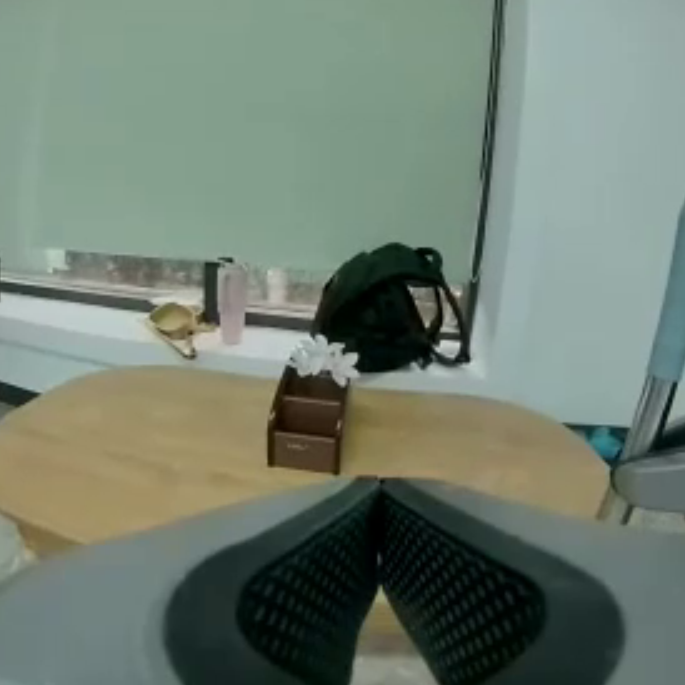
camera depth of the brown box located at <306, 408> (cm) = 52.3
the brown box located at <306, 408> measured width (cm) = 10.3
